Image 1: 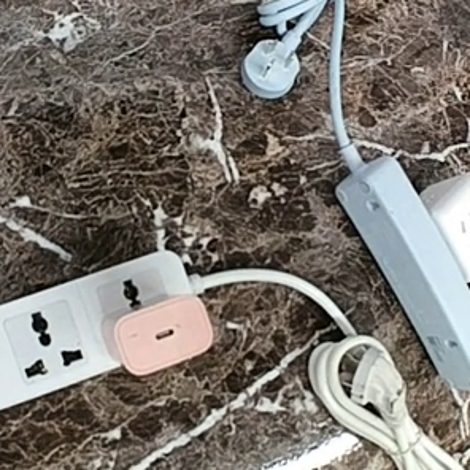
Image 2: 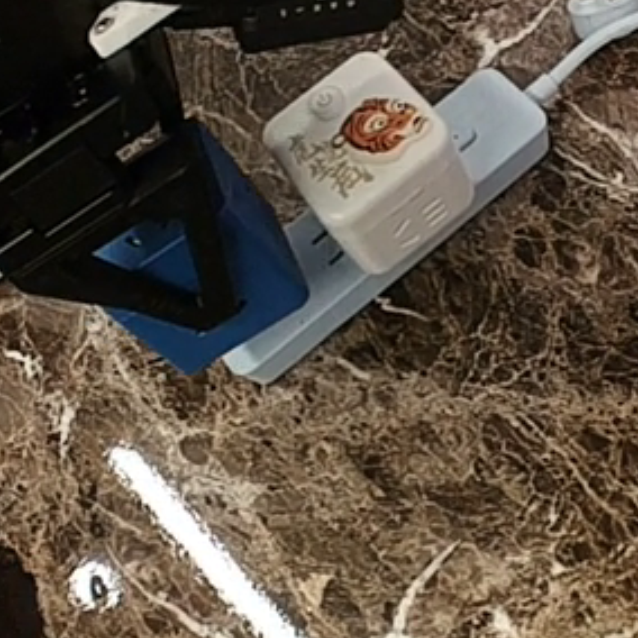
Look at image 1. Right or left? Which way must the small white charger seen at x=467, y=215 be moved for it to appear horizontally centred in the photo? left
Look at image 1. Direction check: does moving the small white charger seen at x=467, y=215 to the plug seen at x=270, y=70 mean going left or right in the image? left
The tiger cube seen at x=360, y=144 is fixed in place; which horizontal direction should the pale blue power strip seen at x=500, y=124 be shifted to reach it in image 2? left
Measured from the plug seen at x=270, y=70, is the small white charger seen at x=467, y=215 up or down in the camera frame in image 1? down
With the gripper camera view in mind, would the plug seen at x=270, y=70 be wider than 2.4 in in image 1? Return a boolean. false
